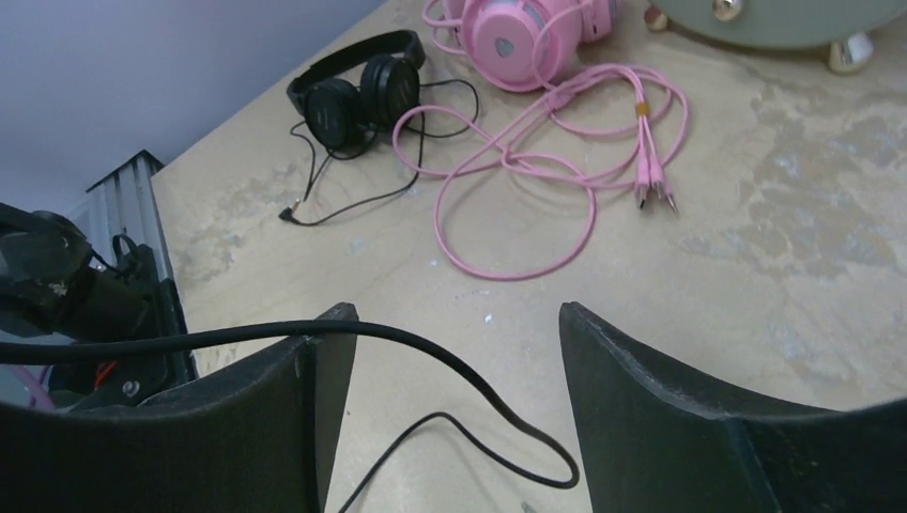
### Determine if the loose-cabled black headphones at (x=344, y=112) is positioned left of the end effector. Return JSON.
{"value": true}

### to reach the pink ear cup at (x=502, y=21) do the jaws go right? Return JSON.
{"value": true}

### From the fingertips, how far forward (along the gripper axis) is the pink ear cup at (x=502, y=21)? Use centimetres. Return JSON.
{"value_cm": 31.1}

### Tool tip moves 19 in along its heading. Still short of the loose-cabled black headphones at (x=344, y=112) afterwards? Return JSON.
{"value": false}

